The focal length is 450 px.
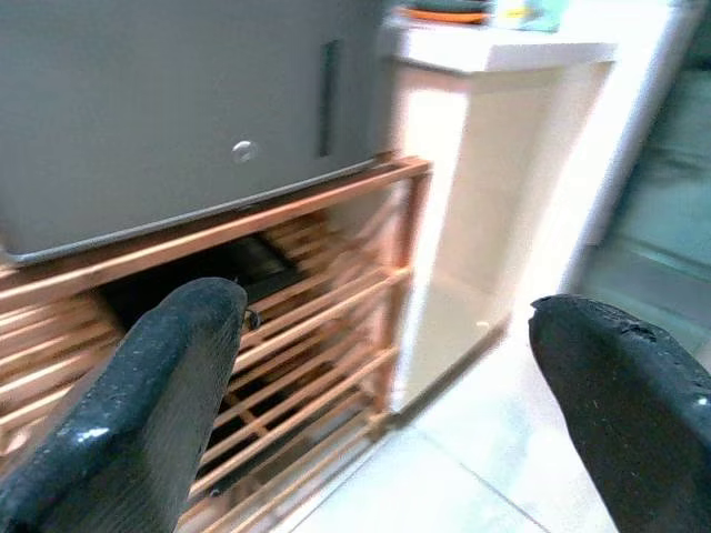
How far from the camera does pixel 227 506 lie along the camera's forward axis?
0.728 m

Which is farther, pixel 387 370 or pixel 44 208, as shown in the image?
pixel 387 370

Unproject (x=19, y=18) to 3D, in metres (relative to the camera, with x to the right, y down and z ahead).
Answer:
(-0.199, -0.145, 0.263)

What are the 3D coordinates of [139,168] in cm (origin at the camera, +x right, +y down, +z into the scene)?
(-17.1, -7.5, 35.1)

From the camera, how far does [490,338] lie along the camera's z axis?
3.629 feet

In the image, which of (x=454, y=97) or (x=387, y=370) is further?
(x=387, y=370)

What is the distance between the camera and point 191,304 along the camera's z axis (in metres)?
0.078

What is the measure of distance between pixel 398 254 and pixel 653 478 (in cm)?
62.7

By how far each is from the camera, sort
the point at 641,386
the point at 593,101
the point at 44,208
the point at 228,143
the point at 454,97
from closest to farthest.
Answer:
the point at 641,386 < the point at 44,208 < the point at 228,143 < the point at 454,97 < the point at 593,101

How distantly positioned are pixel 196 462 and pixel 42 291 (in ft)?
1.030

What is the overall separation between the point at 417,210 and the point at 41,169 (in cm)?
45.5

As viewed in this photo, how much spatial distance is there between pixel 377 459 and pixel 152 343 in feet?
3.114

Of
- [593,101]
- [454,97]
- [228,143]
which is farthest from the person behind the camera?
[593,101]

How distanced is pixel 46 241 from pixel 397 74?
450mm

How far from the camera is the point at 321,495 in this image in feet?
2.816

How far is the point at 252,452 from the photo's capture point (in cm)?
62.4

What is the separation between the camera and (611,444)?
0.075 meters

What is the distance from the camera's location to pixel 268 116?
1.355 ft

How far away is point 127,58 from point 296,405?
0.559 meters

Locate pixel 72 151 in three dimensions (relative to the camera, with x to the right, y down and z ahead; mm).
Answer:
(-200, -79, 313)

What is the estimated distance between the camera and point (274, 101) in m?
0.412

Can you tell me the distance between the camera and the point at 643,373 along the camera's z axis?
67mm
